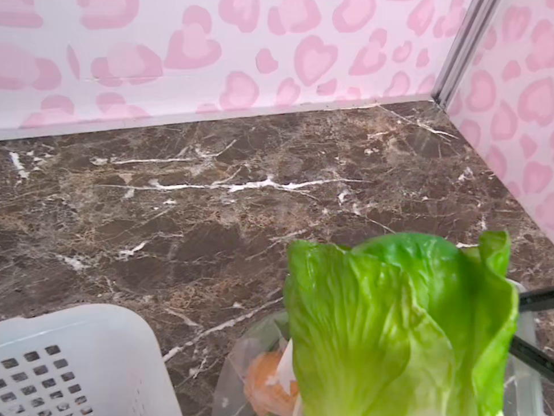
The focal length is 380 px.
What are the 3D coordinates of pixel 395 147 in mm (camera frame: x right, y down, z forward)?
(191, -90, 602)

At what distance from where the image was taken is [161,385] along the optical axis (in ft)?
0.816

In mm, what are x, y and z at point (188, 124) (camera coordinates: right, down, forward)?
(-108, -100, 567)

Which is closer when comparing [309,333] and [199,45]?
[309,333]

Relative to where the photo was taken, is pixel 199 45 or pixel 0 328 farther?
pixel 199 45

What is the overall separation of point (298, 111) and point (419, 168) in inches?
8.07

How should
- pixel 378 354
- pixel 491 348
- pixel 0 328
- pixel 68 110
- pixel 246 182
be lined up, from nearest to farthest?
pixel 491 348, pixel 378 354, pixel 0 328, pixel 246 182, pixel 68 110

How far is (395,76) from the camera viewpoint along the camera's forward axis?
2.287ft

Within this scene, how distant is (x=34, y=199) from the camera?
46.2 centimetres

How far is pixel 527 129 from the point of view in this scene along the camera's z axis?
1.987 ft

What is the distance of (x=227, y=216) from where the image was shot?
47.5cm

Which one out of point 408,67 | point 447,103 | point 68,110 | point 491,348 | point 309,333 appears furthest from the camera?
point 447,103

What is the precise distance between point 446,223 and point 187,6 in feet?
1.349

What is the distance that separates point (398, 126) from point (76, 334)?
53.3 cm

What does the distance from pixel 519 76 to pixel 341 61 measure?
0.307 meters

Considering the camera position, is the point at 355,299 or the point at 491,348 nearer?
the point at 491,348

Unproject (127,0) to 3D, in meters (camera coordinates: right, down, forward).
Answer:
(-0.151, -0.207, 0.494)

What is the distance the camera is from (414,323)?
0.141m

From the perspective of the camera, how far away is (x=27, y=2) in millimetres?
469

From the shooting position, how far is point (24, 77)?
51.3cm

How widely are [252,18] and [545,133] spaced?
0.483m

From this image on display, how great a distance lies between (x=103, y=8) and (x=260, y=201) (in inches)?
9.72

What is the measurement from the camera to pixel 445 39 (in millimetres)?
679
